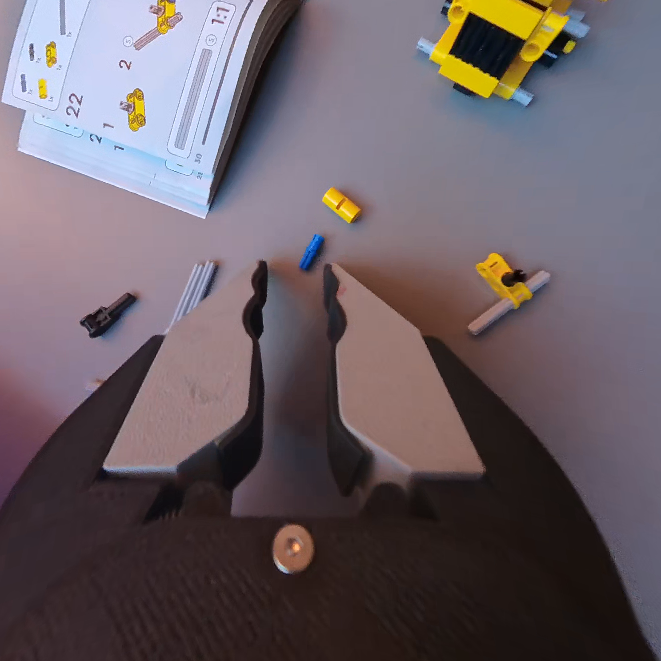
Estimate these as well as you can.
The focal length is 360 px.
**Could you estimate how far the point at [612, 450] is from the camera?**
156 millimeters.

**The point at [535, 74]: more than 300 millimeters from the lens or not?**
No.

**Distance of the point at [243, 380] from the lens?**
81 millimeters.

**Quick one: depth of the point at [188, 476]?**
64 millimeters.

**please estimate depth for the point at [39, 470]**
61 millimeters.

